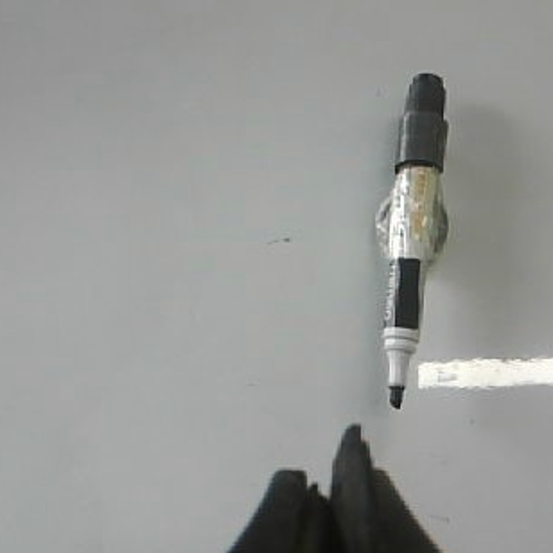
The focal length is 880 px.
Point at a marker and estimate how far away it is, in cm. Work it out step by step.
Position in the image: (410, 219)
Edges: (412, 81), (412, 356)
Size in the image = 356 - 81 = 275 px
Physical size ≈ 11.5 cm
Distance from the camera = focal length × physical size / size in the image = 880 × 11.5 / 275 = 36.8 cm
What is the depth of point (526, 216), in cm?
37.0
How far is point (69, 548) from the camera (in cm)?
35.7
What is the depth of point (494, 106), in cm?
37.7
